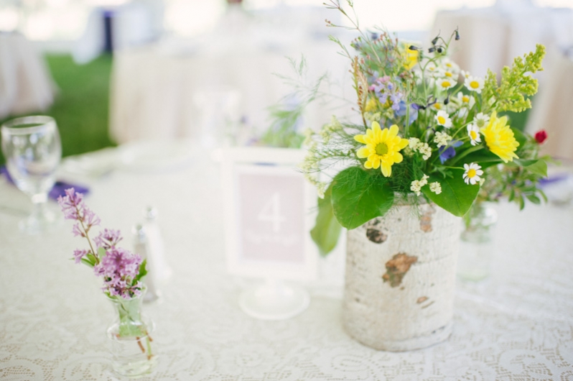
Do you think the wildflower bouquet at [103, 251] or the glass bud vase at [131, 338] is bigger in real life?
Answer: the wildflower bouquet
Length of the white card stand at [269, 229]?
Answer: ~20.9 cm
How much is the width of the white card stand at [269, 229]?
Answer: ~10.5 cm
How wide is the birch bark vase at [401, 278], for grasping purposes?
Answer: ~11.8 cm
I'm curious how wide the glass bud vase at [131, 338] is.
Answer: ~4.4 cm
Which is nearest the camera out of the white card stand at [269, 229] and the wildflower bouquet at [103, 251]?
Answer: the wildflower bouquet
